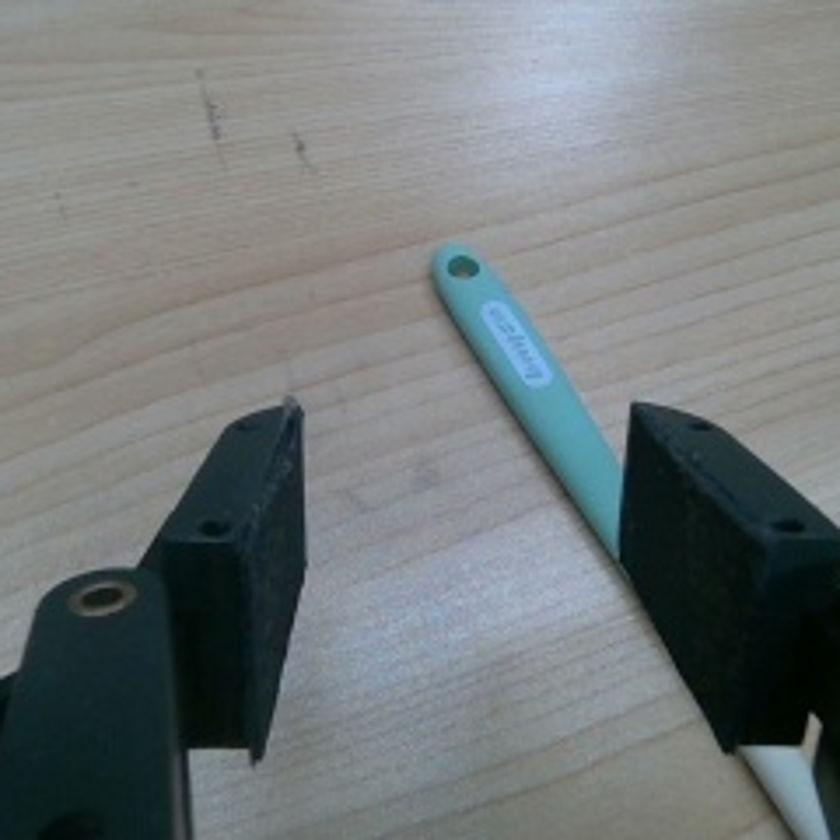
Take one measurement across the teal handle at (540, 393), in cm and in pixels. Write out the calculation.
Physical span ≈ 1.4 cm
Endpoints: (512, 412), (565, 378)
Span in the image = √((565 - 512)² + (412 - 378)²) = 63 px
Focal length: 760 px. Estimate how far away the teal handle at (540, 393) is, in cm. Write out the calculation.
Depth = focal length · physical span / span in the image = 760 · 1.4 / 63 = 16.9 cm
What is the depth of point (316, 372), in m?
0.17
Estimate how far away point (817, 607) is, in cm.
7.1
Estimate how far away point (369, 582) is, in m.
0.15
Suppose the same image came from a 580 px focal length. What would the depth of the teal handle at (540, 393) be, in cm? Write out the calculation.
Depth = focal length · physical span / span in the image = 580 · 1.4 / 63 = 12.9 cm
